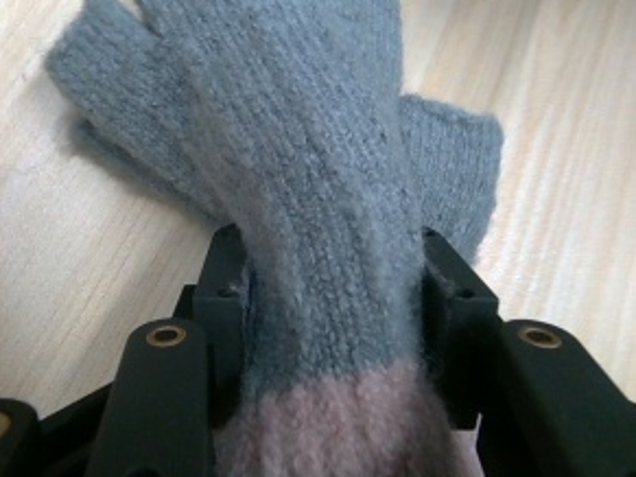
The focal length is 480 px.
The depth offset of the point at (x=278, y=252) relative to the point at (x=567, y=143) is -77 millimeters.
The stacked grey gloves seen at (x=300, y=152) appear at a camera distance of 81 millimeters.
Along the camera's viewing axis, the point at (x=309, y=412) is 75 millimeters out.
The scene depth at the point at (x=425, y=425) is 76 millimeters.
